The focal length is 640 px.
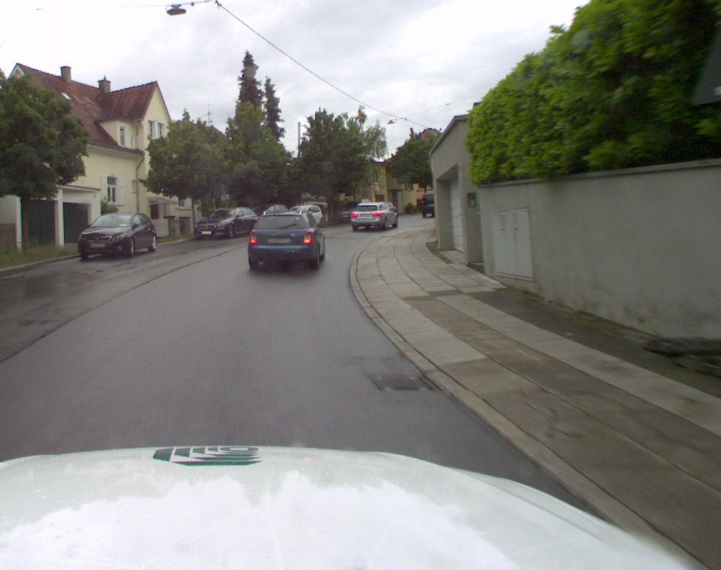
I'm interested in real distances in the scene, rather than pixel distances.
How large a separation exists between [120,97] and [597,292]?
123ft

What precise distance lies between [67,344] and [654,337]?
5.86 metres

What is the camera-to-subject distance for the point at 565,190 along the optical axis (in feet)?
30.1

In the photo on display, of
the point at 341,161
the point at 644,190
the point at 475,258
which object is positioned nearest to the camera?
the point at 644,190

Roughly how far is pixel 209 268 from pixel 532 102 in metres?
9.14

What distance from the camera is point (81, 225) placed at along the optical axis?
28919 mm

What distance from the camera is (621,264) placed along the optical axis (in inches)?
317

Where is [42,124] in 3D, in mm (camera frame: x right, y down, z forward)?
(-9487, -4663, 17284)

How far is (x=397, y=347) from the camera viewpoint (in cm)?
745

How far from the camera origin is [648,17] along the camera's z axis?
20.8 feet

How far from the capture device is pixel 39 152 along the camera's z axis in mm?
17538

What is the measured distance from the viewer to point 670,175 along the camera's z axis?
6985mm

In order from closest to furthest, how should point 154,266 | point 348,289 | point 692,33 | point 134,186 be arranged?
point 692,33 < point 348,289 < point 154,266 < point 134,186

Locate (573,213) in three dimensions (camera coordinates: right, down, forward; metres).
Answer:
(2.52, -0.95, 9.04)

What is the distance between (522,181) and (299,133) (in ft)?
145

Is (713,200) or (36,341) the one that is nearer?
(713,200)

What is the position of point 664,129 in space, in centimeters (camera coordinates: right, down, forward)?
(285, -157, 720)

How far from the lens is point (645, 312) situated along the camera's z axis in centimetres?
771

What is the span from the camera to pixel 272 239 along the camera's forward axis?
1490 centimetres

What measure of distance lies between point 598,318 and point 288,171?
4360 cm

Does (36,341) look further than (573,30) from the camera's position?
No

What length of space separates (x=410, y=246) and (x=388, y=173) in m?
53.5

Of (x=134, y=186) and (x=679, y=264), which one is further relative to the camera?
(x=134, y=186)
